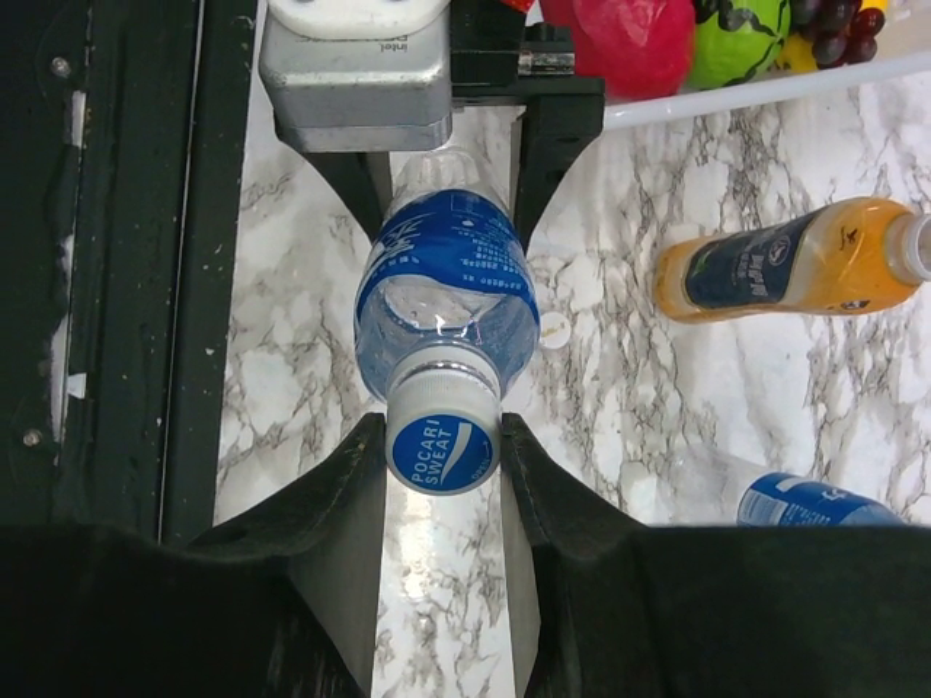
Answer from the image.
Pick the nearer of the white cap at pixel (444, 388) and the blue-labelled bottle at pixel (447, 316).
Comparing how far the white cap at pixel (444, 388) and the blue-labelled bottle at pixel (447, 316) are from the camera, the nearer is the white cap.
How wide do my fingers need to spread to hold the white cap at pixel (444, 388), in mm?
The true width of the white cap at pixel (444, 388) is 27 mm.
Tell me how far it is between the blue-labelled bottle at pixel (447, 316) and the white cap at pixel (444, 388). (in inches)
Taking depth into account, the blue-labelled bottle at pixel (447, 316) and the white cap at pixel (444, 388) are 1.4 in apart.
